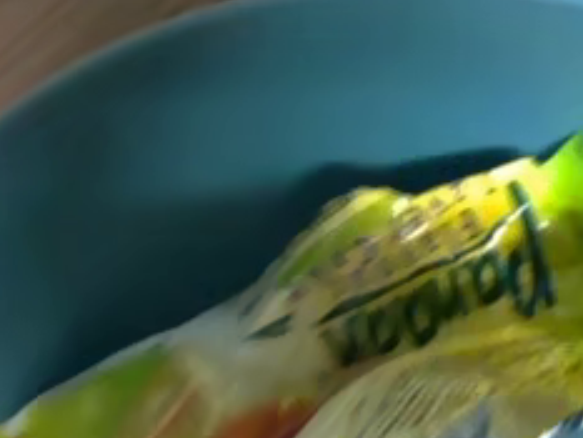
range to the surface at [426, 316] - 0.13 m.
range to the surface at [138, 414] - 0.14 m.
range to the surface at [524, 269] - 0.12 m.
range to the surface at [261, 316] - 0.13 m.
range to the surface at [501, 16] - 0.12 m.
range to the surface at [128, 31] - 0.19 m.
